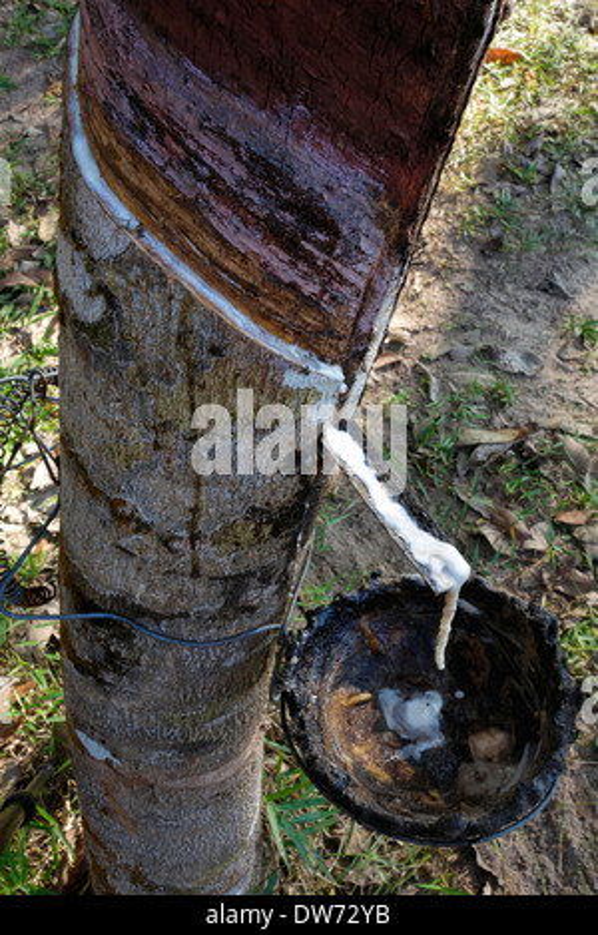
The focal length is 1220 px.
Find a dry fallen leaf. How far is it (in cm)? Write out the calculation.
Location: (491, 435)
Endpoints: (457, 439), (527, 433)
Apparent size = sqrt((527 - 457)^2 + (439 - 433)^2) = 70 px
Actual size: about 7.0 cm
Depth = focal length * actual size / apparent size = 1220 * 7.0 / 70 = 122.0 cm
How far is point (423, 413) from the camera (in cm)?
125.1
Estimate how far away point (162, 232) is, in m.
0.47
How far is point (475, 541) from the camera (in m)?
1.15
